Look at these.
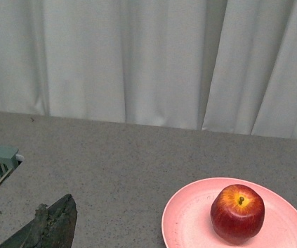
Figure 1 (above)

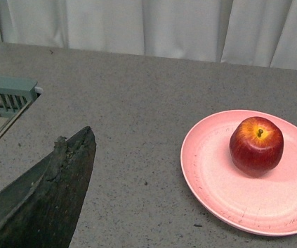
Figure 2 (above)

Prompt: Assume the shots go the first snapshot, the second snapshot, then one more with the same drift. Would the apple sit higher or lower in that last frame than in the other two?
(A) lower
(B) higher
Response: (B)

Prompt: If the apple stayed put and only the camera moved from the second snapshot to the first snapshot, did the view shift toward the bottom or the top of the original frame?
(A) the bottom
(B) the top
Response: (B)

